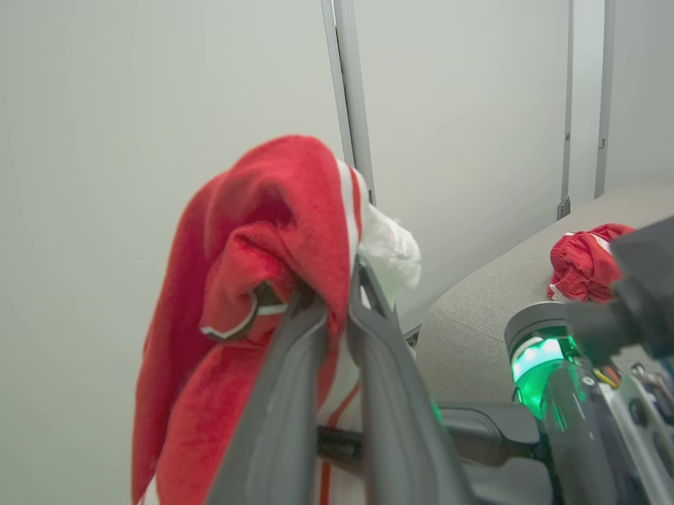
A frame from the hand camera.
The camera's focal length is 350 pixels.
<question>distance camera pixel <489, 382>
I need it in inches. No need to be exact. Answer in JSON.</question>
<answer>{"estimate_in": 20}</answer>
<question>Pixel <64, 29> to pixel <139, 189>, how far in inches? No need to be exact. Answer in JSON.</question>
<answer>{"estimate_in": 8}</answer>
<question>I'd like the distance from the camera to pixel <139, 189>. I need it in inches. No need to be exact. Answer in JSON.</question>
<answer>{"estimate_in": 20}</answer>
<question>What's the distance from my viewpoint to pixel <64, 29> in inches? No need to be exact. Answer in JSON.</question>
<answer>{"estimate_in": 16}</answer>
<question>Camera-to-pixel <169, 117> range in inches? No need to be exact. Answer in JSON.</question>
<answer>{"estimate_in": 20}</answer>
